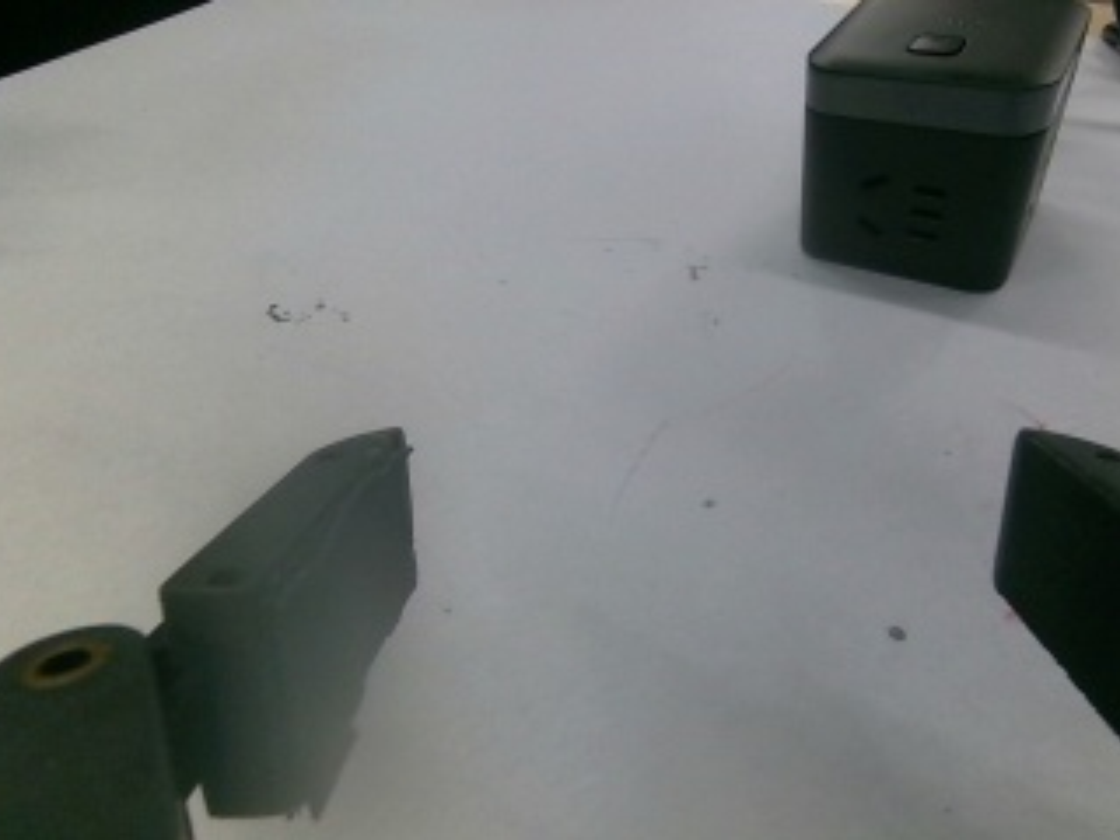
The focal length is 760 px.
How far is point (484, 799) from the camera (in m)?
0.127
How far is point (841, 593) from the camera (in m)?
0.148
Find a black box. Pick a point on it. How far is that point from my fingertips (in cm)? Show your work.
Where the fingertips would meet: at (695, 477), depth ≈ 11.2 cm
Black box: at (943, 145), depth ≈ 18.2 cm
Ahead = object depth - fingertip depth = 18.2 - 11.2 = 7.0 cm
Right of the fingertips ≈ 6.6 cm
Down from the fingertips ≈ -7.5 cm
Total distance = √(ahead² + right² + down²) = √(7.0² + 6.6² + (-7.5)²) = 12.2 cm
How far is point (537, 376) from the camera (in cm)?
20.3
